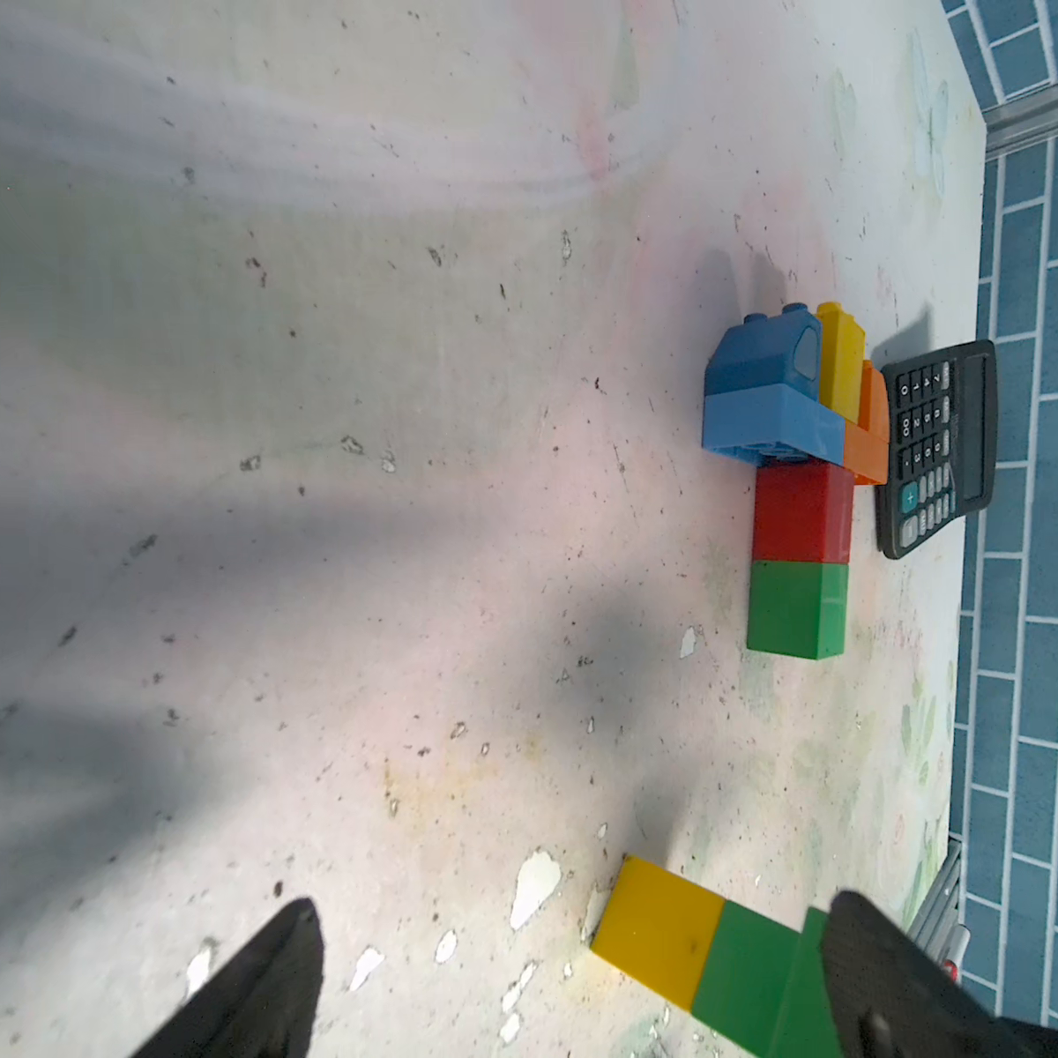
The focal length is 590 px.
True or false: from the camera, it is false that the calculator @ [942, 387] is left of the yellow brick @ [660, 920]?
True.
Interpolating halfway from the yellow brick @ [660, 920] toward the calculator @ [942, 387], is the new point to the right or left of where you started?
Right.
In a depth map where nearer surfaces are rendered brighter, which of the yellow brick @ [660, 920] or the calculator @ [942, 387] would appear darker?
The calculator.
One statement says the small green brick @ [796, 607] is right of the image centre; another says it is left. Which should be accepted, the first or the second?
The first.
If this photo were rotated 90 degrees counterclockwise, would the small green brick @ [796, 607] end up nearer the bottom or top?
Top.
